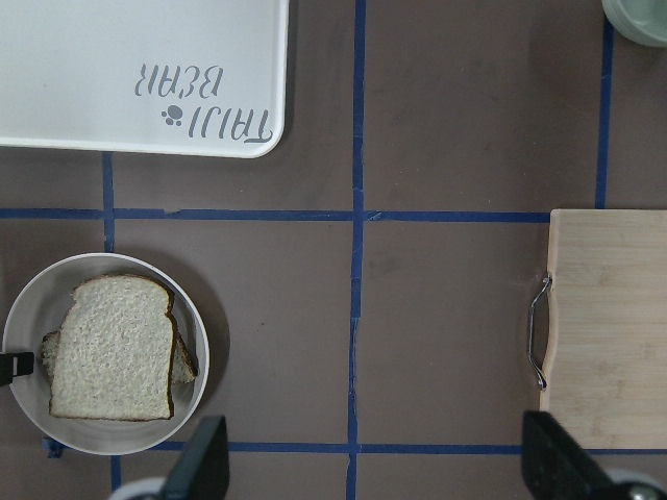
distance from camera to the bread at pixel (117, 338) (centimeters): 44.6
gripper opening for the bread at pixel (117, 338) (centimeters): 10.3
